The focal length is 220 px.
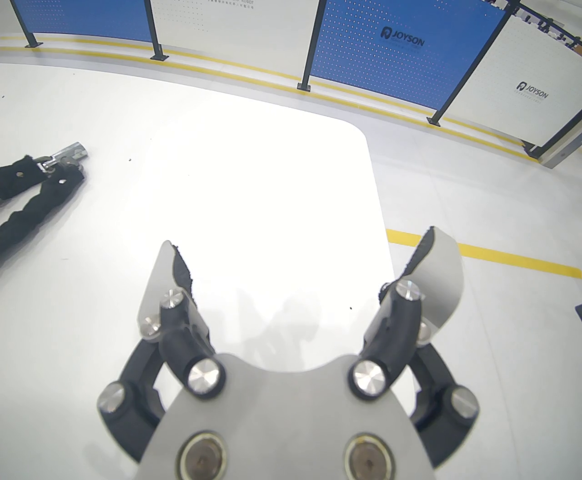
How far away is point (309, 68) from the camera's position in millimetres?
2082

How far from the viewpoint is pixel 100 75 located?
373 mm

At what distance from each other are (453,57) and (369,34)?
0.78m

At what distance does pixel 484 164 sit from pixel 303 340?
2.72m

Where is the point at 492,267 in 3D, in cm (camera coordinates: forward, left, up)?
(133.8, -131.7, -22.3)

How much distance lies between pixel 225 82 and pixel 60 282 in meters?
2.37

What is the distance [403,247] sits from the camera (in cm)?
132.3

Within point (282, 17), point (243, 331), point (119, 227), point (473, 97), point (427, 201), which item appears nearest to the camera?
point (243, 331)

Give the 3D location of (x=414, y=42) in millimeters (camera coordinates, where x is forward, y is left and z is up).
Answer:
(1782, -1111, 1683)

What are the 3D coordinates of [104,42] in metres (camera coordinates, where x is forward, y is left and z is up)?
(2.082, 1.958, 2.039)

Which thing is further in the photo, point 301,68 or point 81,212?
point 301,68

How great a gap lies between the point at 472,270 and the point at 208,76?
2677 mm

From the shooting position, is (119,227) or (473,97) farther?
(473,97)

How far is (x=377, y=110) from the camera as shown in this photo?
2.16 metres

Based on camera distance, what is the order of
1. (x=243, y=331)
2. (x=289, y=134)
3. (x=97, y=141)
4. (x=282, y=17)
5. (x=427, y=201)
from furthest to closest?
(x=282, y=17) > (x=427, y=201) > (x=289, y=134) > (x=97, y=141) > (x=243, y=331)

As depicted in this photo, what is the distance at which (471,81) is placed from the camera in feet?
6.27

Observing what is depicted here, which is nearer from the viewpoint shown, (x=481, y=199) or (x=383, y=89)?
(x=481, y=199)

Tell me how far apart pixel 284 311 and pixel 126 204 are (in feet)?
0.70

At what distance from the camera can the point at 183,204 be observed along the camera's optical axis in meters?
0.26

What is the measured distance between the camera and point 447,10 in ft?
5.08

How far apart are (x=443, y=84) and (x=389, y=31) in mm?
747

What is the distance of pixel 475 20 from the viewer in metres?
1.55

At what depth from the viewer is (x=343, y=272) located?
0.25 metres
